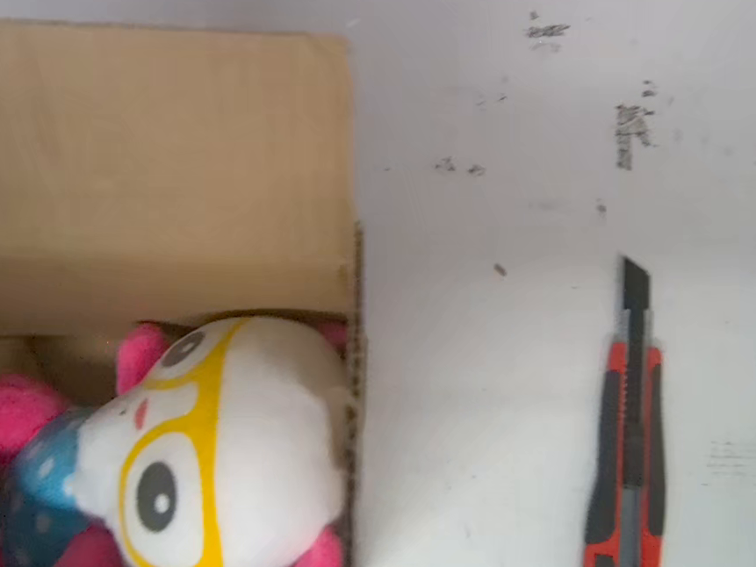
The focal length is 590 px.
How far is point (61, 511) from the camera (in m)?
0.246
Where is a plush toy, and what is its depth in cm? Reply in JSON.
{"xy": [169, 495], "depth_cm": 20.7}
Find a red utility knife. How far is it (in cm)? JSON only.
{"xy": [626, 506], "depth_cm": 32.4}
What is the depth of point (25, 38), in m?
0.156
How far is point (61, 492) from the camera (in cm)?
24.7
